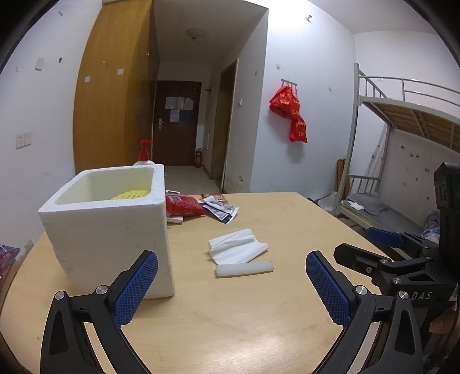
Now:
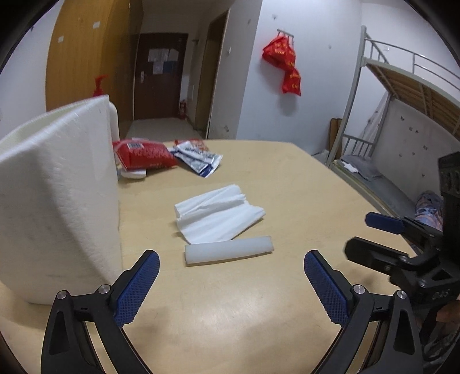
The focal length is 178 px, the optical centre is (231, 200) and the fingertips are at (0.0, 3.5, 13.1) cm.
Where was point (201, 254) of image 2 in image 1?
[226, 270]
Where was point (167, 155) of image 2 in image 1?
[198, 207]
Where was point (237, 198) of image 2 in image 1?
[250, 237]
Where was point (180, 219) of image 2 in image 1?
[212, 250]
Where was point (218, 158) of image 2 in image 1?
[236, 209]
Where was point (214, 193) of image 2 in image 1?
[234, 234]
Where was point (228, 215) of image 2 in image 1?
[244, 248]
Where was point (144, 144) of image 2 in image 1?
[181, 197]
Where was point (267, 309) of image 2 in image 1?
[274, 312]
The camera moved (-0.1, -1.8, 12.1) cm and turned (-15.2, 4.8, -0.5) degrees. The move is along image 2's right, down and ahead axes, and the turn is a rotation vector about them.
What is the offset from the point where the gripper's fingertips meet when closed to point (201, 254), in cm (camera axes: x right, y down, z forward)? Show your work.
Match in image 1: (226, 270)
Lens distortion: too large to triangulate
Depth ~ 18.7 cm
Right of the camera ~ -3.2 cm
Down from the camera ~ 5.9 cm
From the fingertips = (right, down, depth) - fingertips = (-3.2, 5.9, 18.7) - (0.0, 3.5, 13.1) = (-3.2, 2.4, 5.6) cm
Between the fingers? no
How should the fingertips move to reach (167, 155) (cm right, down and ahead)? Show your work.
Match in image 1: (198, 207)
Lens distortion: too large to triangulate
Depth ~ 31.9 cm
Right of the camera ~ -12.2 cm
Down from the camera ~ -8.6 cm
From the fingertips = (right, down, depth) - fingertips = (-12.2, -8.6, 31.9) - (0.0, 3.5, 13.1) = (-12.2, -12.1, 18.8) cm
Between the fingers? no
